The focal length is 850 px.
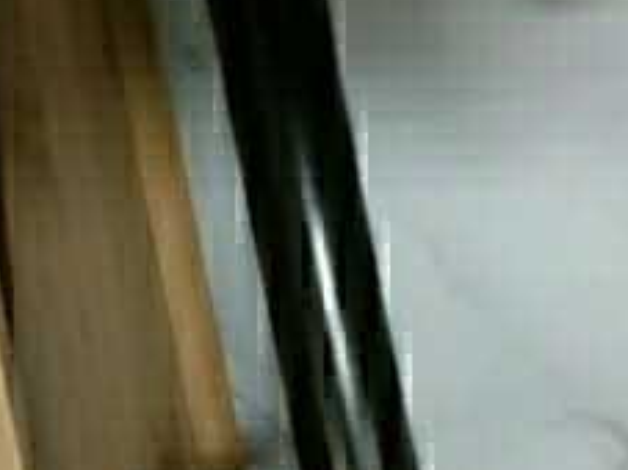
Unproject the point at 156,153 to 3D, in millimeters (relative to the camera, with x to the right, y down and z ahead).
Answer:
(-41, -21, 221)

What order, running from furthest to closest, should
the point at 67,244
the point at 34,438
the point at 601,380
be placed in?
1. the point at 601,380
2. the point at 67,244
3. the point at 34,438

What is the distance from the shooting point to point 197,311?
0.23 m

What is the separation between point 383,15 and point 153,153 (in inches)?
2.83

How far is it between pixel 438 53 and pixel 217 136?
6.4 centimetres

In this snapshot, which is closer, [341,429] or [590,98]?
[341,429]

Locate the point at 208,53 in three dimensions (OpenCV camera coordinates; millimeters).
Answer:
(-29, -50, 233)

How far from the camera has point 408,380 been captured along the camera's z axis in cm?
23.8

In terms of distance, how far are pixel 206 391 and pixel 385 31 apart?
0.354ft

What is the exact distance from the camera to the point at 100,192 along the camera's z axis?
0.596 ft

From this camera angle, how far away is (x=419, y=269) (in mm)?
235

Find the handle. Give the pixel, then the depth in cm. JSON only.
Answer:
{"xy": [311, 305], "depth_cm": 14.7}

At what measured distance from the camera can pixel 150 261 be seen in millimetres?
210

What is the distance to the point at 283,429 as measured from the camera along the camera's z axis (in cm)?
24.0

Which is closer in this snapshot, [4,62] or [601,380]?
[4,62]

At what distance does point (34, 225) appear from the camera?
0.14 m

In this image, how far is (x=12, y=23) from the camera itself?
151mm

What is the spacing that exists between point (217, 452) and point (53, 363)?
9.2 centimetres
